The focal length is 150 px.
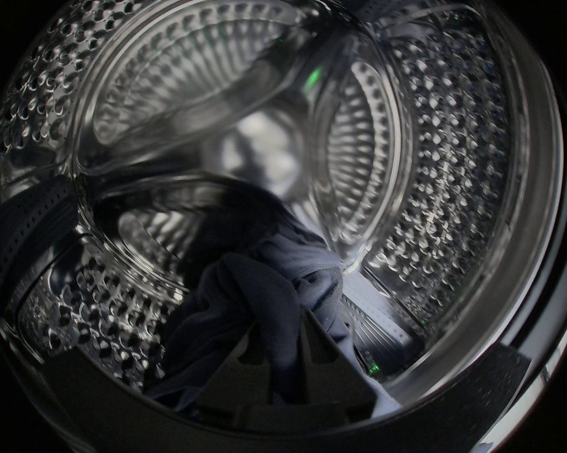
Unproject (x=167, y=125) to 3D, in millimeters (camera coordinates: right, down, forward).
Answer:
(-106, -92, 103)

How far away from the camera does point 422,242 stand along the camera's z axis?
0.192 m

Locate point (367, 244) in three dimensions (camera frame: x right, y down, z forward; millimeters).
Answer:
(166, 36, 278)

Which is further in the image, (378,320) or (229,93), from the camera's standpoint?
(378,320)

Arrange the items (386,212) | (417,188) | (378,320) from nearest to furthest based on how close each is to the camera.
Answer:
(378,320)
(417,188)
(386,212)

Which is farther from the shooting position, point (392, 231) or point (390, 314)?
point (392, 231)

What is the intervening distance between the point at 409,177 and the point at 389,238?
0.383ft

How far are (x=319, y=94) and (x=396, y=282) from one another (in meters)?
0.281

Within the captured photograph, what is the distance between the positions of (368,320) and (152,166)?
0.314 meters

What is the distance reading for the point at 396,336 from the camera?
13.0 centimetres

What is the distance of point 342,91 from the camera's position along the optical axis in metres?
0.133

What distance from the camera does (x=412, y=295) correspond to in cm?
17.5

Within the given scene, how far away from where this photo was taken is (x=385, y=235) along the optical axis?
25.4 cm

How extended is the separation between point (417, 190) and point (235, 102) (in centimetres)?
29.1

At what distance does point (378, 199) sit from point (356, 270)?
141 mm

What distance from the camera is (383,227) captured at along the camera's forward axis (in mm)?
259

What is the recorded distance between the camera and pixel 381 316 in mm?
165

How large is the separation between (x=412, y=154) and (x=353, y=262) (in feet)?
0.743

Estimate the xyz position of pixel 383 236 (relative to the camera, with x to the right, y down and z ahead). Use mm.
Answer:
(189, 20, 256)

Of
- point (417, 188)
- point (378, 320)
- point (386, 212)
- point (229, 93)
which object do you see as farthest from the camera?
point (386, 212)

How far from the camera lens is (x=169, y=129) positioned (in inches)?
4.16

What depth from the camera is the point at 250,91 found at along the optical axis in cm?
10.5

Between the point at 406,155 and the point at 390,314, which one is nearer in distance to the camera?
the point at 390,314
